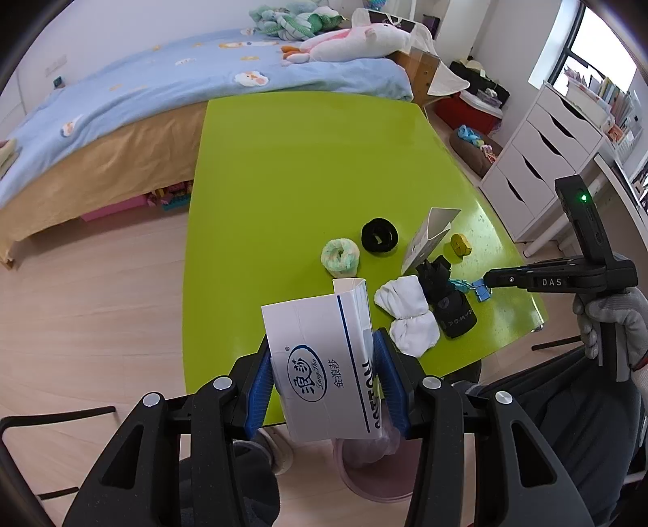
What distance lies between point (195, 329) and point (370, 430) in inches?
7.10

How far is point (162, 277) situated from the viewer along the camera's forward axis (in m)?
0.601

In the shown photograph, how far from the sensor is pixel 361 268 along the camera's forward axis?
25.0cm

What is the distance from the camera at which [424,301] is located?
0.203 metres

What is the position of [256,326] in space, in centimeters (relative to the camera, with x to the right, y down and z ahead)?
(-6.1, 4.5, 20.7)

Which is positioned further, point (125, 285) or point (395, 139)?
point (125, 285)

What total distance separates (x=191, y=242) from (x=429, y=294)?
254mm

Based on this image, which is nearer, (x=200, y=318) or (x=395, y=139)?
(x=200, y=318)

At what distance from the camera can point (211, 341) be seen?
0.197 meters

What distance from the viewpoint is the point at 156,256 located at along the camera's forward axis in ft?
2.061

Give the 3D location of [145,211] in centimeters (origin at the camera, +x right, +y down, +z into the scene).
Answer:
(-65.2, -22.6, 69.9)

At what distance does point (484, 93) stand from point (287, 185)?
1668 mm

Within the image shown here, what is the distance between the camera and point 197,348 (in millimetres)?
196

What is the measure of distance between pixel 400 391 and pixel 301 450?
533mm

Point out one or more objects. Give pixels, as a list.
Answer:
- pastel fluffy ring [340, 256]

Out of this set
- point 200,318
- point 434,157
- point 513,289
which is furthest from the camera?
point 434,157

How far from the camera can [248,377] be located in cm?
8.2

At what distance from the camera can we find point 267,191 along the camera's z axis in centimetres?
28.5
